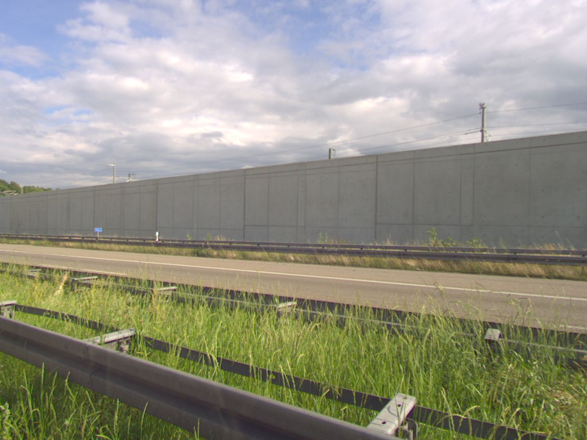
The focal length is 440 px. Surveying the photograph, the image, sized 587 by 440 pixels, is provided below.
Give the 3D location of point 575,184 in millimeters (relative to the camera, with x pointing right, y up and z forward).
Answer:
(12381, 1551, 20896)

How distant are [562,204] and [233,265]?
15.1 metres

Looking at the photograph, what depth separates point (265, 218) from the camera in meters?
30.5

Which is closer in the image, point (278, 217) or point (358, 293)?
point (358, 293)

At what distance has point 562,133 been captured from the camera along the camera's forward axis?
21.2 metres

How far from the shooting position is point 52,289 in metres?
6.55

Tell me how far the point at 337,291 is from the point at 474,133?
37.2 meters

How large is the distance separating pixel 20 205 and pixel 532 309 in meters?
58.3

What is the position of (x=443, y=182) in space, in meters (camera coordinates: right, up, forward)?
(7.80, 1.89, 24.00)

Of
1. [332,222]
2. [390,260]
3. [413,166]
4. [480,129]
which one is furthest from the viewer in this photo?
[480,129]

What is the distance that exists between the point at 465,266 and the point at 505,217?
6.42m

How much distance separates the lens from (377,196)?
2602cm

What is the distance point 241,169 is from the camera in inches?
1264

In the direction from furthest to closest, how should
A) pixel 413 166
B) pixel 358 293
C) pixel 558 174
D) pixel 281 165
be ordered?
1. pixel 281 165
2. pixel 413 166
3. pixel 558 174
4. pixel 358 293

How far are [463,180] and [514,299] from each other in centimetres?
1402

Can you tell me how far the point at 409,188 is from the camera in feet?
81.9

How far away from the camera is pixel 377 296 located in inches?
410

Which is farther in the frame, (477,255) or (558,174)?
(558,174)

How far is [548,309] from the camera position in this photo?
361 inches

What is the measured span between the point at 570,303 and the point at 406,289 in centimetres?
353

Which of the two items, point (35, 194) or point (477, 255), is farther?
point (35, 194)

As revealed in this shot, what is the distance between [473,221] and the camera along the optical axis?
23210 millimetres

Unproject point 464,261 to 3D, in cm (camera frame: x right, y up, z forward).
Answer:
(646, -154, 1757)
